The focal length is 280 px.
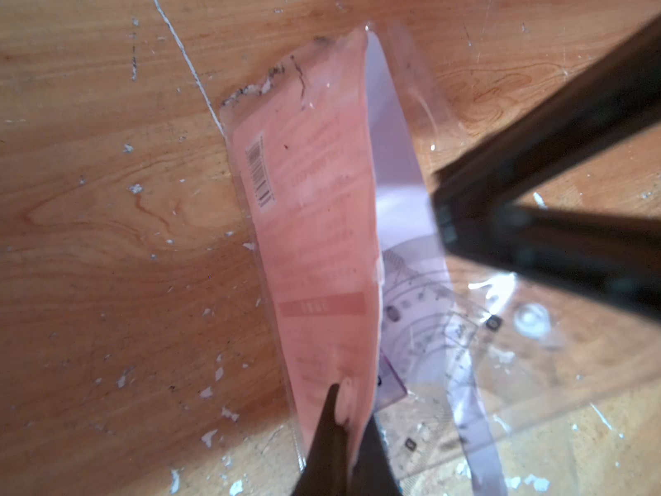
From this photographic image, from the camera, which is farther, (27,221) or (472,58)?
(472,58)

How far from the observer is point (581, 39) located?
0.20 metres

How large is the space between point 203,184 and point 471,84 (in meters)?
0.17

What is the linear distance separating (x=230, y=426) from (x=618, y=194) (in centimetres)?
27.4

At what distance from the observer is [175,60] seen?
140mm

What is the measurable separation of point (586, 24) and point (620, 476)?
29.3 centimetres

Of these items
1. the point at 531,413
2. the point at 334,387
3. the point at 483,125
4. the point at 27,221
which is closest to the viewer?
the point at 334,387

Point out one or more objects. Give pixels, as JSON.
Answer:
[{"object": "barcode", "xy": [258, 171]}]

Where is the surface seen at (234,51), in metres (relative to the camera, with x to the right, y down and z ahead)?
(-0.050, -0.097, 0.146)

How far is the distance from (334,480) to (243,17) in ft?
0.63

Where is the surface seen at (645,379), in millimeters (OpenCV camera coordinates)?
(200, 78, 167)

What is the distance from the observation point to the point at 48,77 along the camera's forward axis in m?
0.13

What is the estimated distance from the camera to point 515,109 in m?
0.18

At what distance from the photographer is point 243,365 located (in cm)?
12.8

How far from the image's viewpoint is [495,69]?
17.7cm

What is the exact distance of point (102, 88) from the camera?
13.2 cm

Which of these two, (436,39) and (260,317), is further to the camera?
(436,39)

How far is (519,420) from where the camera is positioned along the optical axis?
14.7 cm
